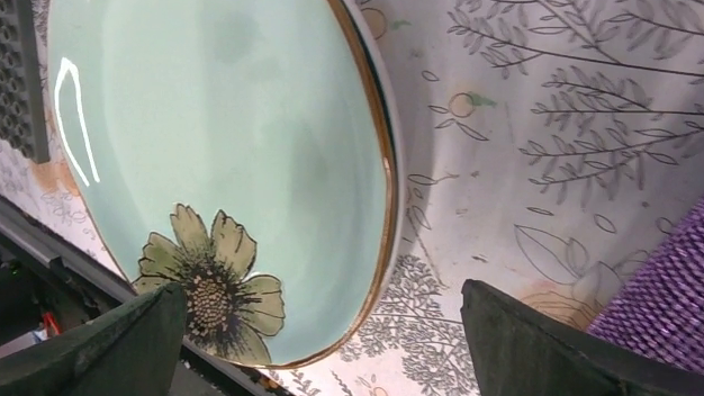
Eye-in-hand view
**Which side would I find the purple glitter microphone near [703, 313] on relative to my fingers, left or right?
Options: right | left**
right

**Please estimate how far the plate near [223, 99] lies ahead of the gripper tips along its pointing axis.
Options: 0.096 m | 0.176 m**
0.096 m

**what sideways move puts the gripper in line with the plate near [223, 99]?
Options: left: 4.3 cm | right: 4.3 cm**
left: 4.3 cm

